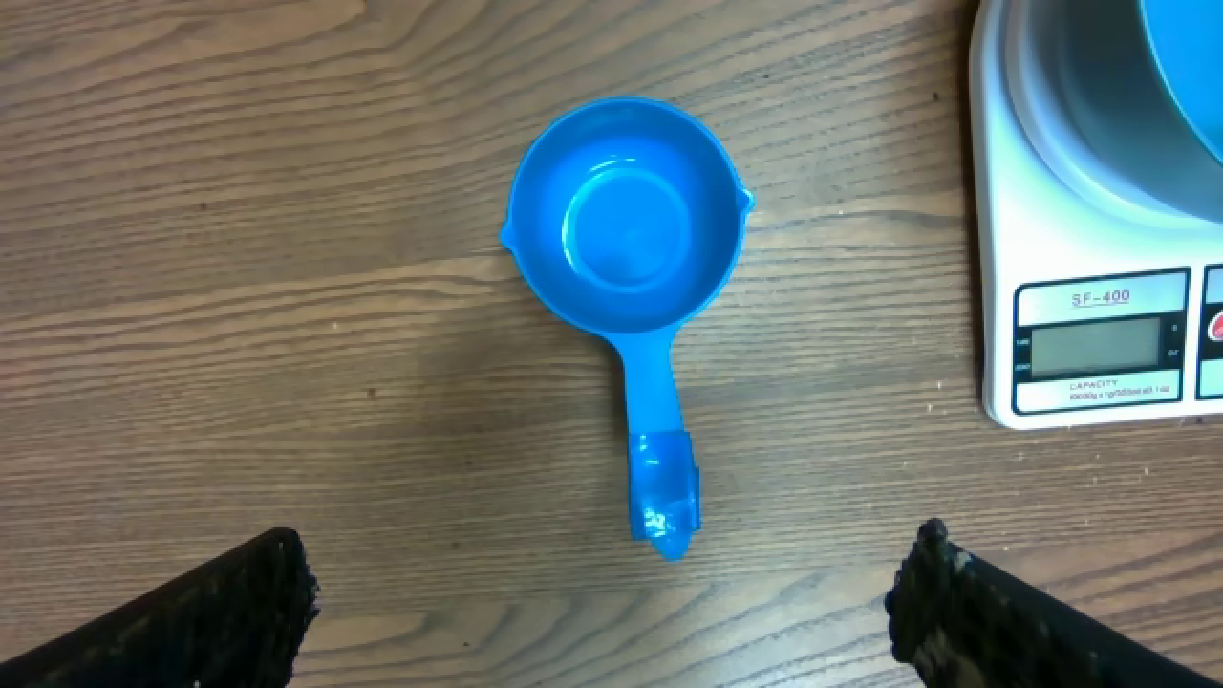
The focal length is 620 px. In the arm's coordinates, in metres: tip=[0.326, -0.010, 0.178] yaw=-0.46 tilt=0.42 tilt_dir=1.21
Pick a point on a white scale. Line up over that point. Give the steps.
White scale: pixel (1101, 264)
Where the gripper would land: (628, 421)
Offset right in the image ≈ 0.189 m
Offset up in the image ≈ 0.061 m
Image right, in the arm's axes = (cos(yaw), sin(yaw)) = (cos(-0.46), sin(-0.46)) = (0.896, -0.444)
Image up, in the arm's axes = (-sin(yaw), cos(yaw)) = (0.444, 0.896)
Move = offset right × image right + offset up × image up = 0.189 × (0.896, -0.444) + 0.061 × (0.444, 0.896) = (0.196, -0.029) m
New position = tip + move = (0.326, -0.010) + (0.196, -0.029) = (0.522, -0.039) m
Length of the move = √(0.196² + (-0.029)²) = 0.198 m
Lined up before moving (within 0.02 m)? 0.198 ≥ 0.02, so no
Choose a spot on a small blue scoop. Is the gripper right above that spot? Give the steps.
Small blue scoop: pixel (631, 199)
Where the gripper would land: (628, 421)
Offset right in the image ≈ 0.000 m
Offset up in the image ≈ 0.090 m
Image right, in the arm's axes = (cos(yaw), sin(yaw)) = (cos(-0.46), sin(-0.46)) = (0.896, -0.444)
Image up, in the arm's axes = (-sin(yaw), cos(yaw)) = (0.444, 0.896)
Move = offset right × image right + offset up × image up = 0.000 × (0.896, -0.444) + 0.090 × (0.444, 0.896) = (0.040, 0.081) m
New position = tip + move = (0.326, -0.010) + (0.040, 0.081) = (0.366, 0.071) m
Length of the move = √(0.040² + 0.081²) = 0.090 m
Lined up (within 0.02 m)? 0.090 ≥ 0.02, so no
